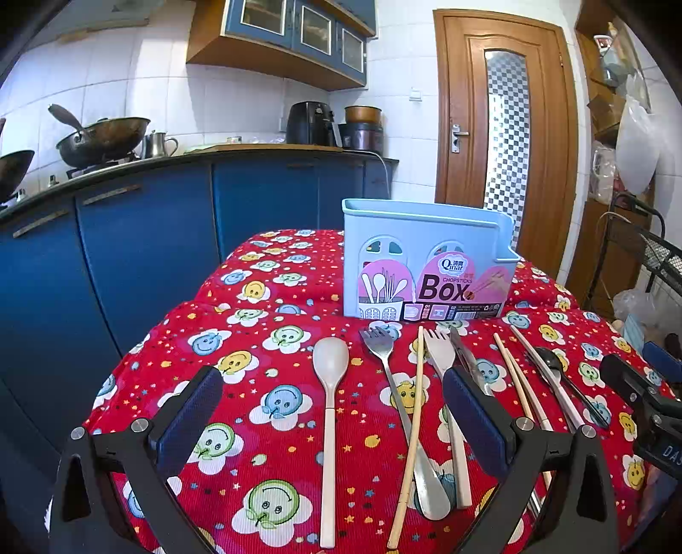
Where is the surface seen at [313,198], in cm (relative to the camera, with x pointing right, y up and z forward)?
(-8.4, 36.7, 98.7)

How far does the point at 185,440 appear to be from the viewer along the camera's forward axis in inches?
2.67

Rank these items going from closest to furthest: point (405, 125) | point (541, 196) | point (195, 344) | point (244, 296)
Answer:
point (195, 344) → point (244, 296) → point (541, 196) → point (405, 125)

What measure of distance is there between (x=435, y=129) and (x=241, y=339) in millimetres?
1612

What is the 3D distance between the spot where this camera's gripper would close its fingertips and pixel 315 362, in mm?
66

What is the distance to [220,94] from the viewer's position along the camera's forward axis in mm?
914

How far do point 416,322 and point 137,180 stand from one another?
0.631m

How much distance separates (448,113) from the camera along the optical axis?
3.874 feet

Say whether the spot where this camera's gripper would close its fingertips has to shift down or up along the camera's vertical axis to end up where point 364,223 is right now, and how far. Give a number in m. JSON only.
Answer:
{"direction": "up", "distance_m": 0.092}

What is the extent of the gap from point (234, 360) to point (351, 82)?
5.770 feet

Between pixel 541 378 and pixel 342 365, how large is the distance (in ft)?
0.568

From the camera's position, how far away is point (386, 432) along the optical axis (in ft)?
0.468

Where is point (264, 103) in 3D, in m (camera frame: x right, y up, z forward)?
(-0.392, 1.036, 1.137)

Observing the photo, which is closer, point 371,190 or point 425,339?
point 425,339

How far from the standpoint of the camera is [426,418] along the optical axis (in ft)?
0.492

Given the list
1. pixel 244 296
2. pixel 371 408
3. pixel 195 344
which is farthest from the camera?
pixel 244 296

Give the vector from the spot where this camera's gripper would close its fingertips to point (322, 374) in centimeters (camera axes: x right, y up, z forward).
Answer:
(-0.9, -2.4, 5.2)

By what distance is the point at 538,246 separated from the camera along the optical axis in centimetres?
118.4

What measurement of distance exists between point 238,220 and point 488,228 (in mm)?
693

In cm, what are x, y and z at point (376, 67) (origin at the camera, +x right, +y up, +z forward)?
(26.9, 148.0, 125.4)

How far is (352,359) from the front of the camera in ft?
0.675

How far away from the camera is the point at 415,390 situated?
16.9 cm

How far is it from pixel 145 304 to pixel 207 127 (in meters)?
0.901

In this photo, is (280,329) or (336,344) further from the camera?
(280,329)

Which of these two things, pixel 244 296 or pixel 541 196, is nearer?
pixel 244 296

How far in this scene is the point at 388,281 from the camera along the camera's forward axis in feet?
0.773

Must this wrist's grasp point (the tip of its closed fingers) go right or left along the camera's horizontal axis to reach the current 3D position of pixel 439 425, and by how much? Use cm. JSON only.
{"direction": "right", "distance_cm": 6.7}
